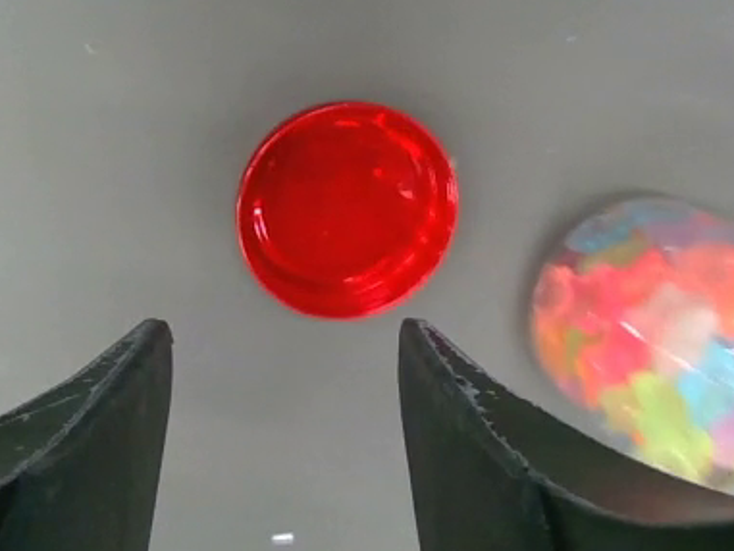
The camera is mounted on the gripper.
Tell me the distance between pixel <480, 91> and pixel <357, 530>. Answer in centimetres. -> ~15.8 cm
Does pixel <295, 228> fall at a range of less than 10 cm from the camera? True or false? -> False
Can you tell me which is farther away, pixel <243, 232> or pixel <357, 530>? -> Pixel <357, 530>
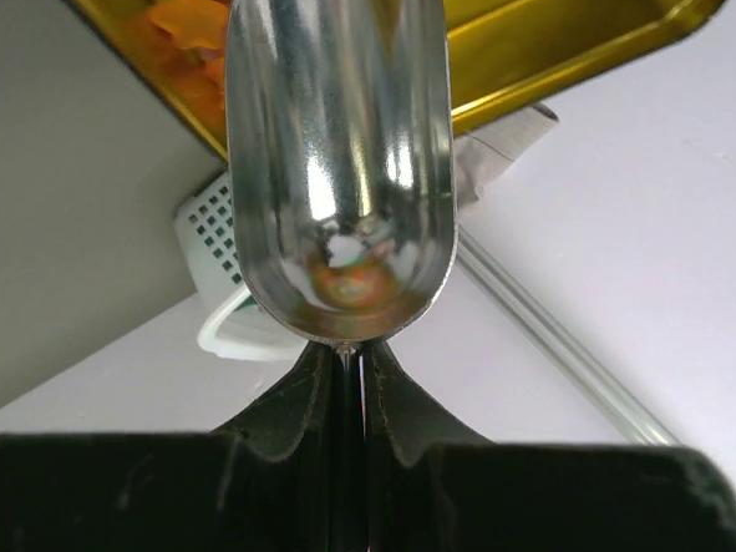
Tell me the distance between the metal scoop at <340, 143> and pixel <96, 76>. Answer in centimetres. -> ~20.4 cm
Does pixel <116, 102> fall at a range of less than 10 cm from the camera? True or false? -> False
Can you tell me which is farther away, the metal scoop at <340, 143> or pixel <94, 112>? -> Pixel <94, 112>
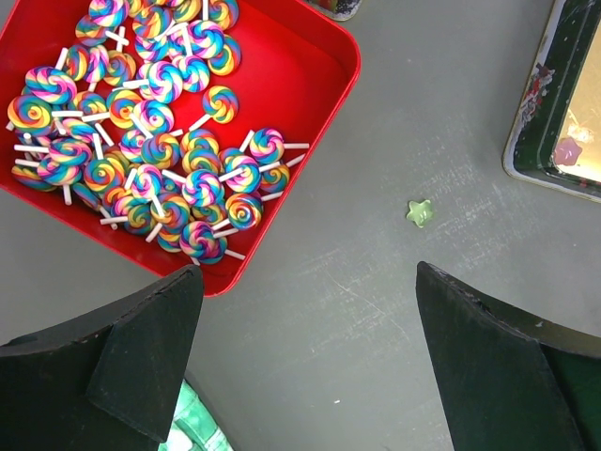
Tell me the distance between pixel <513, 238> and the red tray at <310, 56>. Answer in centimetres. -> ~21.0 cm
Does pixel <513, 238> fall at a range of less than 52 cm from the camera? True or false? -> True
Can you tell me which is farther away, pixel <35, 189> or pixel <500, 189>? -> Pixel <500, 189>
